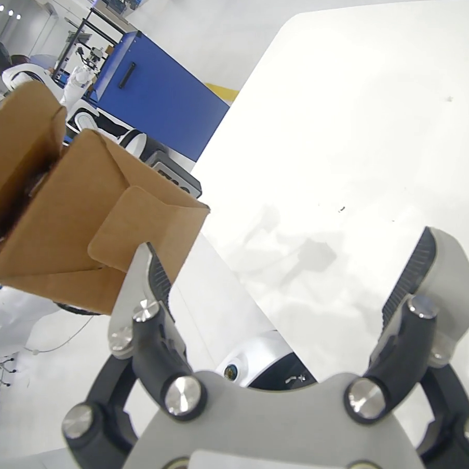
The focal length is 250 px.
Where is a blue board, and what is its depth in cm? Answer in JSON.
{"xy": [141, 86], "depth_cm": 116.8}
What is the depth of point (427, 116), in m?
0.347
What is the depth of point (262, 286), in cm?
42.2
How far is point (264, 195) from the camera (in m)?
0.489
